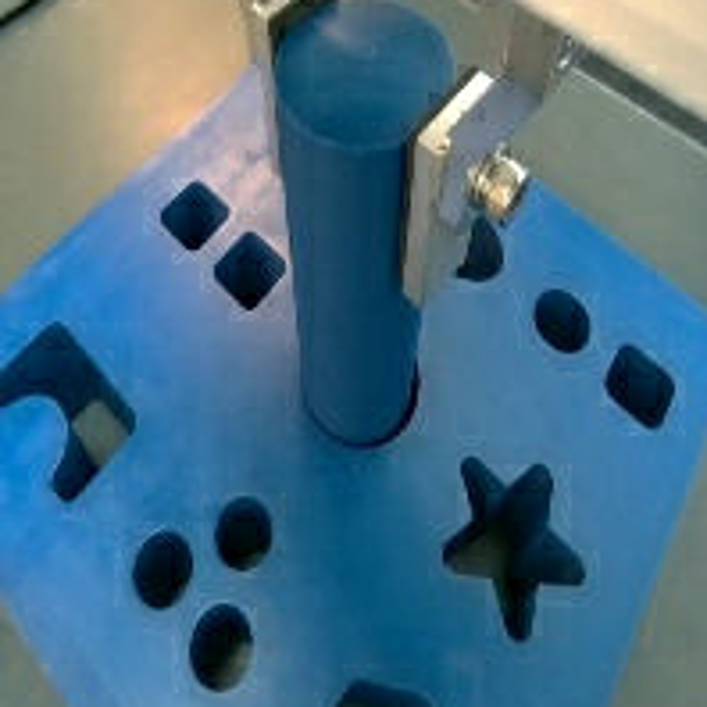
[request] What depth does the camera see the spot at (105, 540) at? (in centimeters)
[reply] 17.5 cm.
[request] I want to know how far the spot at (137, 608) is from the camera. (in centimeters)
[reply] 16.8 cm.
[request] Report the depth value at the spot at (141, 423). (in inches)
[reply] 7.5 in.
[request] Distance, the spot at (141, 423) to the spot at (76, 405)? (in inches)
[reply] 2.2 in.
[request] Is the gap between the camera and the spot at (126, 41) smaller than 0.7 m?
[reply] Yes.
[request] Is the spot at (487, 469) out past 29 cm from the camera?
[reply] No.
